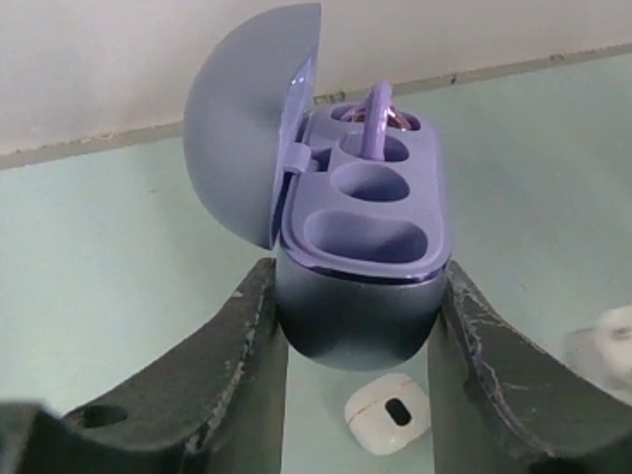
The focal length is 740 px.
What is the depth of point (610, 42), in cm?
85.3
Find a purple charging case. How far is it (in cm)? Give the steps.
Pixel: (322, 184)
Endpoints: (233, 31), (425, 337)
Size in pixels = √((425 - 233)² + (337 - 31)²) = 361 px
Physical size ≈ 5.9 cm
Depth = focal length × physical size / size in pixels = 740 × 5.9 / 361 = 12.1 cm
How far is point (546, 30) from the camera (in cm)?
78.7
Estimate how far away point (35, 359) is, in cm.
47.3
